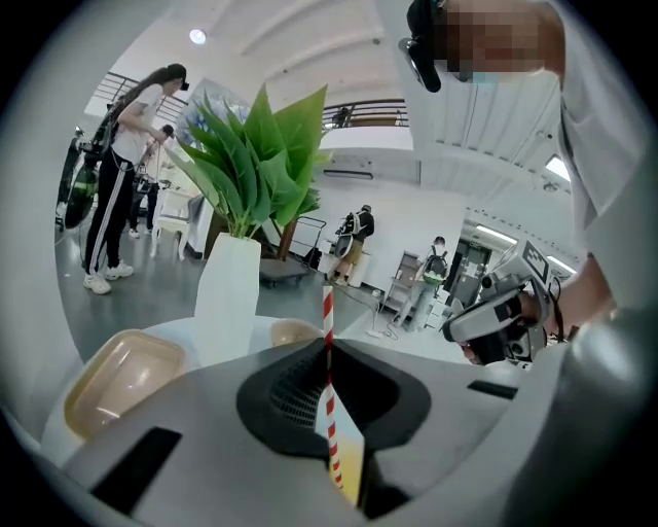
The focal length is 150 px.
Q1. What's the distance to the spot at (455, 334) from the camera position, in m?
A1. Approx. 0.13 metres.

Q2. Judging by depth only, is the spot at (447, 207) nearer to the viewer than the spot at (337, 319)? True or false?
A2. False.

Q3. Compare the depth of the spot at (345, 200) and the spot at (405, 129); which is closer to the camera?
A3. The spot at (405, 129).

Q4. Tell me whether the spot at (473, 259) is closer to the camera than the spot at (283, 215). True or false?
A4. False.

Q5. So how far is the spot at (283, 215) from the spot at (337, 319), in m?
A5. Approx. 1.48 metres.

